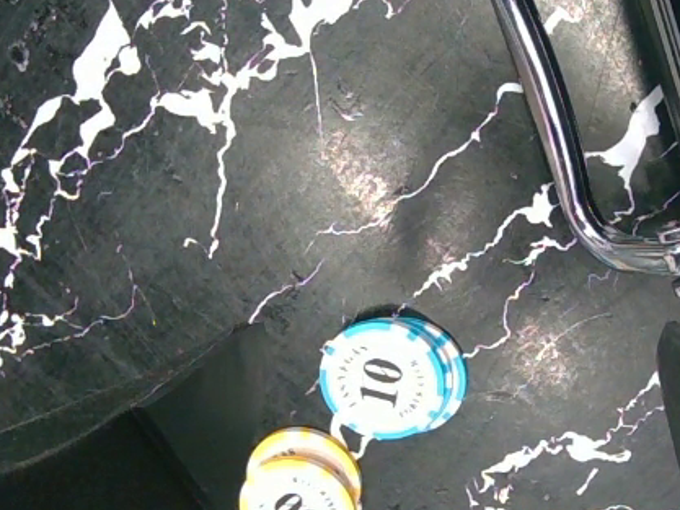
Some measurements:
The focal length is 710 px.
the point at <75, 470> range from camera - 8.4 cm
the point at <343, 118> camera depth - 21.5 cm
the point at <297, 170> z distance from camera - 22.3 cm
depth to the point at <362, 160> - 21.7 cm
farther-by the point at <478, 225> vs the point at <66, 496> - 13.0 cm
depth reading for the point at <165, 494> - 10.6 cm
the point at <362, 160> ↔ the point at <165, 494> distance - 13.1 cm
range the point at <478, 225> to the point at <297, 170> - 5.8 cm
